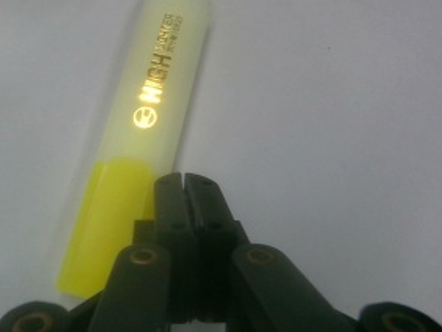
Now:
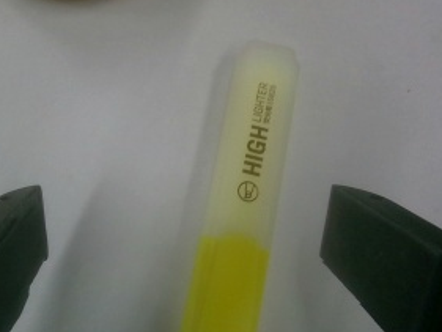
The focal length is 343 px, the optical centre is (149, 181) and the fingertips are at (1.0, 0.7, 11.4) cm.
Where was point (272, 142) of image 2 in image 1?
[175, 72]
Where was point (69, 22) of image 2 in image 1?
out of view
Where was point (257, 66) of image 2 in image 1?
[165, 1]
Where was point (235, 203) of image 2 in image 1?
[130, 129]
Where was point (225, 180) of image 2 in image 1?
[122, 106]
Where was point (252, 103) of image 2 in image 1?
[156, 33]
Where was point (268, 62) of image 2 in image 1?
out of view
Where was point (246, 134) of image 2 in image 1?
[146, 63]
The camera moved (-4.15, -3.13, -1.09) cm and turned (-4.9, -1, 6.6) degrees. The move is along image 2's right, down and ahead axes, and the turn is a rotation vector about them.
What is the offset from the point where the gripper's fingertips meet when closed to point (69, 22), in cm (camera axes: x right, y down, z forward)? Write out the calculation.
Match in image 1: out of view, so can't triangulate
Depth ≈ 14.9 cm
Right of the camera = (x - centre x) × depth / focal length = (69 - 149) × 14.9 / 343 = -3.5 cm
Down from the camera = (y - centre y) × depth / focal length = (22 - 181) × 14.9 / 343 = -6.9 cm
Offset = (right, down, depth) - fingertips = (-3.5, -6.9, 14.9) - (1.0, 0.7, 11.4) = (-4.5, -7.6, 3.5) cm
Would closing now pinch that exact spot? no
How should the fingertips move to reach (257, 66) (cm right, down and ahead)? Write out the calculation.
Match in image 1: (165, 1)
Lens distortion: small
With the camera's turn undone = (165, 1) rotated by (4.9, 1, -6.6) degrees = (148, -39)
Disparity in x = 148 - 257 = -109 px
Pixels from centre = 148 - 149 = -1 px
Depth = (focal length × move right - pixels from centre × move ahead) / disparity = (343 × (-4.15) - (-1) × (-1.09)) / (-109) = (-1423.45 - 1.09) / (-109) = -1424.54 / (-109) = 13.1 cm
Right of the camera = (x - centre x) × depth / focal length = (257 - 149) × 13.1 / 343 = 4.1 cm
Down from the camera = (y - centre y) × depth / focal length = (66 - 181) × 13.1 / 343 = -4.4 cm
Offset = (right, down, depth) - fingertips = (4.1, -4.4, 13.1) - (1.0, 0.7, 11.4) = (3.1, -5.1, 1.7) cm
Would closing now pinch that exact spot? no
